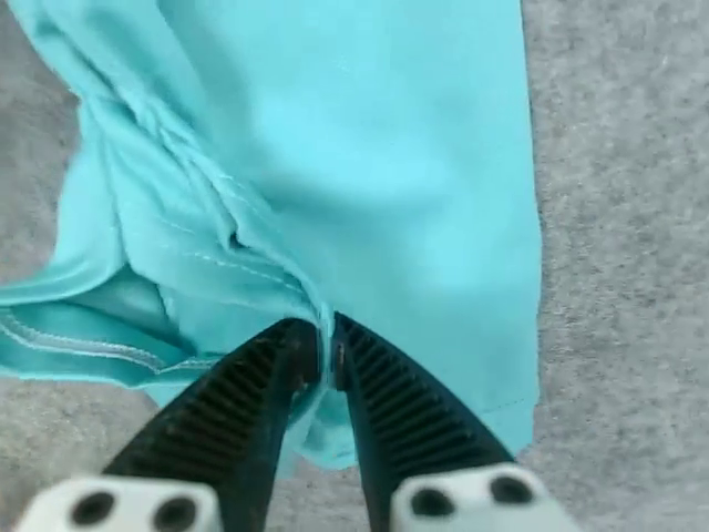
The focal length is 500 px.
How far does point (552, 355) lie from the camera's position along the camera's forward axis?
196mm

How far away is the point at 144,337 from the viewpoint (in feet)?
0.542

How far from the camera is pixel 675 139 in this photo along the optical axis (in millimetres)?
157

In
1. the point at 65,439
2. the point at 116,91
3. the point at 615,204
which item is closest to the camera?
the point at 116,91

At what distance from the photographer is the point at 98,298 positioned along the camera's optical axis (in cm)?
16.1

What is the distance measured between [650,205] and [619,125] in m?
0.030

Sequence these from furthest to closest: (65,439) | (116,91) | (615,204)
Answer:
(65,439), (615,204), (116,91)

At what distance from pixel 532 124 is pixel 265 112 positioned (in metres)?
0.081

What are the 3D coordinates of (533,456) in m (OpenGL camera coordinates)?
(0.081, -0.086, -0.221)

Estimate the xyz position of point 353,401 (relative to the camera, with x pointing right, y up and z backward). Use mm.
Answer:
(1, -30, -105)

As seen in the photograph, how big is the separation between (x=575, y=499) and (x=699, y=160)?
0.160 metres

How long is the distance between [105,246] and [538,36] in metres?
0.142

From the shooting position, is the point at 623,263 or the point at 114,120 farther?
the point at 623,263

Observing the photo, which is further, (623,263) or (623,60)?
(623,263)

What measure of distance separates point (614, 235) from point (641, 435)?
98 millimetres

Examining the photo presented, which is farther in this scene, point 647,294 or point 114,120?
point 647,294

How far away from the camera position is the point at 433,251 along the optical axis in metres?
0.167

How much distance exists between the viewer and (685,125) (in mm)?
155

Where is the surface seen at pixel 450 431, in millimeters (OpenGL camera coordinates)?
(18, -31, -91)

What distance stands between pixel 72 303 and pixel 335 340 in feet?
0.296

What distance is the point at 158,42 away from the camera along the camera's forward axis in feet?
0.450

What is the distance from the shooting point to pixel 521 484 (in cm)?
7.7

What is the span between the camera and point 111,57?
0.444 feet
